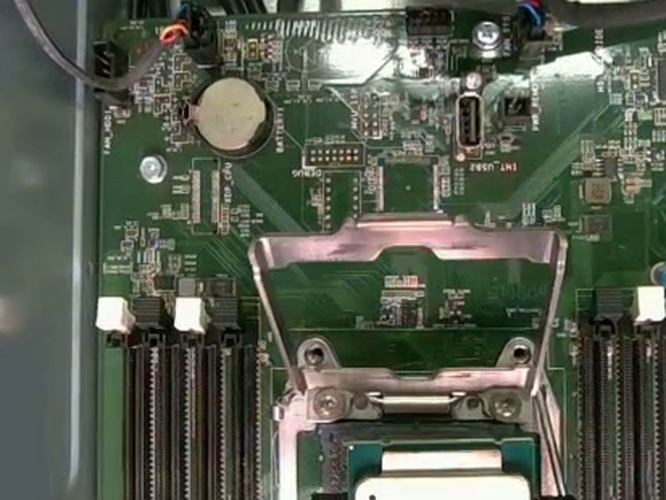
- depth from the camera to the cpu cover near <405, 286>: 17 cm.
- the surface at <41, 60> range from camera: 17 cm.
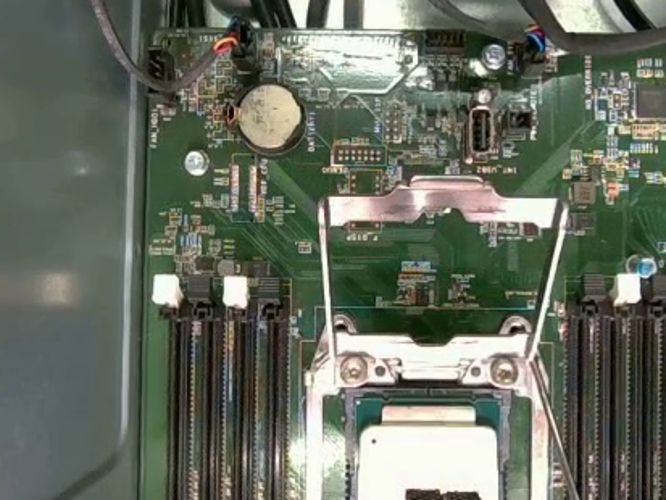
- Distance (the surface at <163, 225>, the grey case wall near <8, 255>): 7 cm.
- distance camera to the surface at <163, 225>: 21 cm.
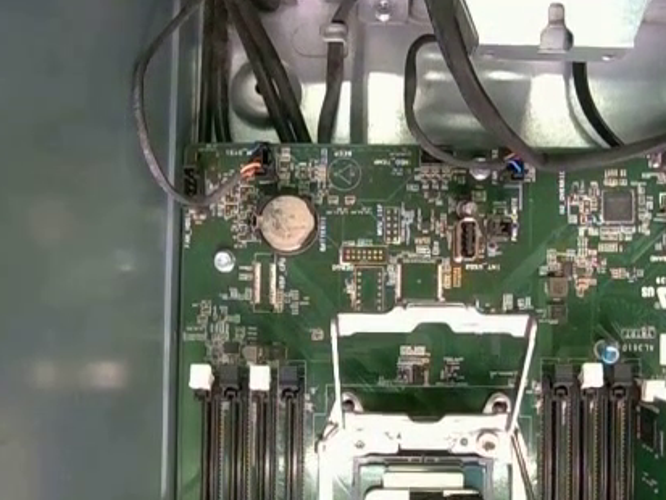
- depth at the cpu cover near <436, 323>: 23 cm.
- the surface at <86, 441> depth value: 18 cm.
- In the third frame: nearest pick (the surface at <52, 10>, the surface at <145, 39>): The surface at <52, 10>.
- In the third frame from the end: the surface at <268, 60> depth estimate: 18 cm.
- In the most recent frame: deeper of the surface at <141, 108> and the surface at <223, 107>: The surface at <223, 107>.
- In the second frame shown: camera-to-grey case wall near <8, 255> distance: 14 cm.
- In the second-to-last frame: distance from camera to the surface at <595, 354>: 19 cm.
